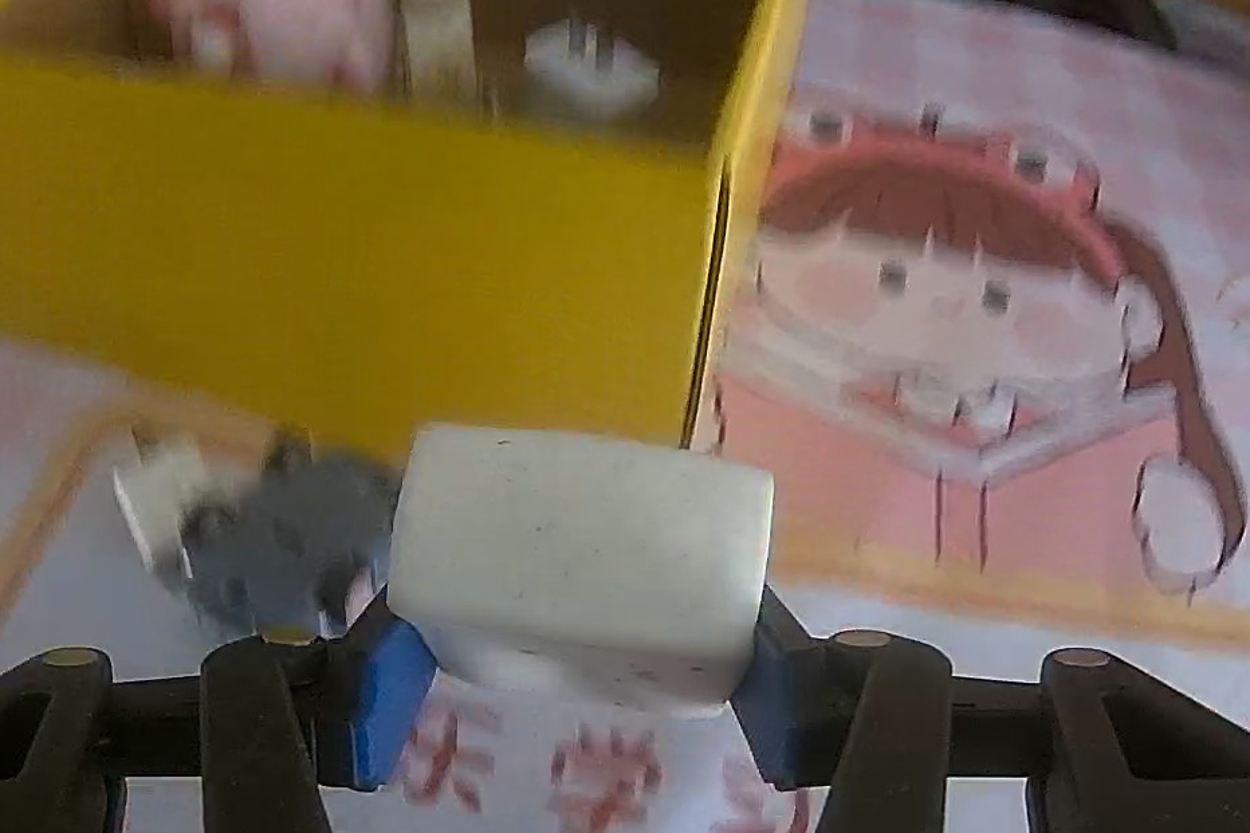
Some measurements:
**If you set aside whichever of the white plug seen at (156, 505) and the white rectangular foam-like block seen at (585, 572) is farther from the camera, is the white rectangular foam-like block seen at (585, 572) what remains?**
yes

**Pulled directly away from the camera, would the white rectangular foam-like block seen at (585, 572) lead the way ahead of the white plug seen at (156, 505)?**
no

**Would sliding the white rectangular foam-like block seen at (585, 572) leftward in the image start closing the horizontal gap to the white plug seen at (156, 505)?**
yes

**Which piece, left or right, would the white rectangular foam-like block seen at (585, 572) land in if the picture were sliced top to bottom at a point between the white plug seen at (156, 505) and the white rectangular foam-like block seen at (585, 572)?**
right

